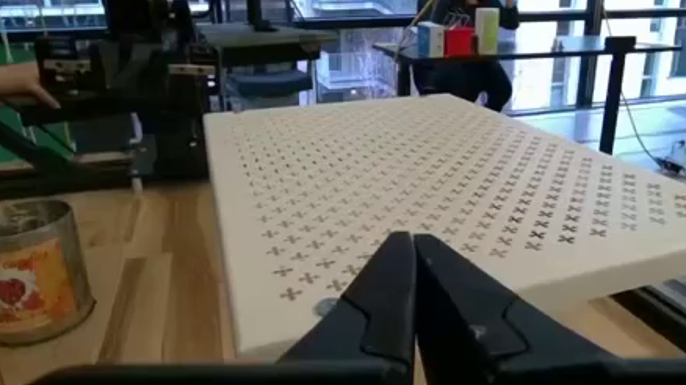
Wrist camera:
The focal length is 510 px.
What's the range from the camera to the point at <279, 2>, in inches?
Approx. 137.7 in
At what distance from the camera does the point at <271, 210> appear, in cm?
Approx. 23.8 cm
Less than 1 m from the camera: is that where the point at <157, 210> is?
Yes
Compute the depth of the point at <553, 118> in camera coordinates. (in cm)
Approx. 412.1 cm
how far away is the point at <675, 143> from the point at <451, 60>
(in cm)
Approx. 224.5 cm
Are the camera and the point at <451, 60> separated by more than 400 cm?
No
